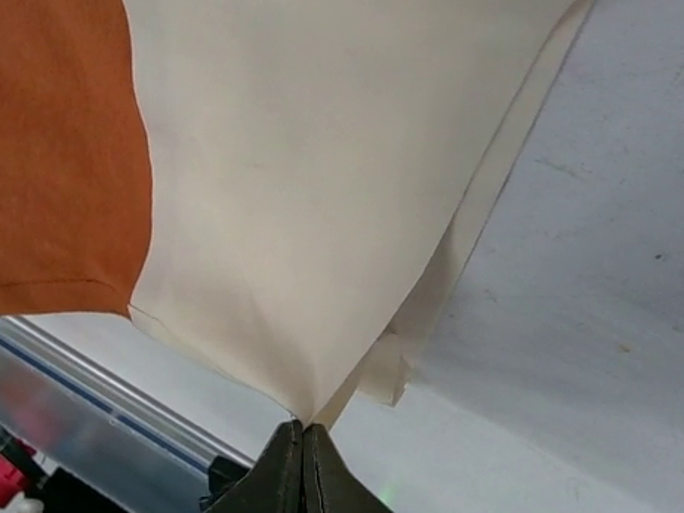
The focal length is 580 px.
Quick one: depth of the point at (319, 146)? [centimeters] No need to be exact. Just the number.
12
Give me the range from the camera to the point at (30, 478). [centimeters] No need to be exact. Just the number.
101
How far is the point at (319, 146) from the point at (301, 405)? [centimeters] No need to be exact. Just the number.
8
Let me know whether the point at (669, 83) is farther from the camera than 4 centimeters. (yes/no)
yes
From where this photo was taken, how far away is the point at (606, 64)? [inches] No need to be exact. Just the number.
3
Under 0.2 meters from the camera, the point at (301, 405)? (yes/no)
yes
